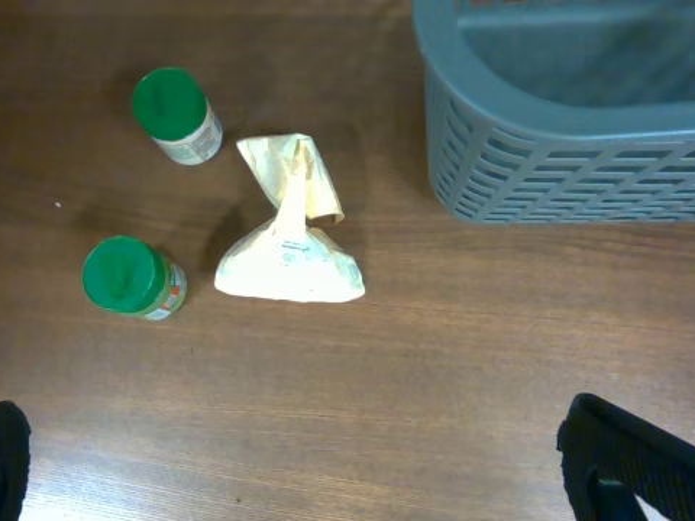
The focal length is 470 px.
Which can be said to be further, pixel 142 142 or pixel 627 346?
pixel 142 142

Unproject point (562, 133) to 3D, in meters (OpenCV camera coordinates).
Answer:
(0.095, -0.056, 0.214)

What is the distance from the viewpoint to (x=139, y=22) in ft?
1.812

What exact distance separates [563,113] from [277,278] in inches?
10.87

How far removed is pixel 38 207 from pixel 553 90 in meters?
0.571

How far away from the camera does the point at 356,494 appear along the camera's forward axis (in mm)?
424

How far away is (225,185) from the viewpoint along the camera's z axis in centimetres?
49.8

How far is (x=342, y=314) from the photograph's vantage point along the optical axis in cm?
46.2

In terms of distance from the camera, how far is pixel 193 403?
1.464 feet

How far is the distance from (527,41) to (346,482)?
48.8cm

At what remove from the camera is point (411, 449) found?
1.415ft

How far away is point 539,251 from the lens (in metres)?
0.470

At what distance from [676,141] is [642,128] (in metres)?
0.018

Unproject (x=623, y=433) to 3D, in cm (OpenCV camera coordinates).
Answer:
(4.6, 2.9, 8.0)

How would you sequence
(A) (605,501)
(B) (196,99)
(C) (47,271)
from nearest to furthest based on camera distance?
(A) (605,501), (B) (196,99), (C) (47,271)

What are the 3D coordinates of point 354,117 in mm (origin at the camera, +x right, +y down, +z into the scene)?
(6, -154, 510)

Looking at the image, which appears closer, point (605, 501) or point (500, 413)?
point (605, 501)

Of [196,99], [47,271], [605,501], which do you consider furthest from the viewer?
[47,271]

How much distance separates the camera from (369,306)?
46.3cm

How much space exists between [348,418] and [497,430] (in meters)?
0.136

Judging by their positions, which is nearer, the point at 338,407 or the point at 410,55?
the point at 338,407

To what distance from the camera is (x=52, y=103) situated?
1.742ft

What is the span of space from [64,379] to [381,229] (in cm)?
35.4
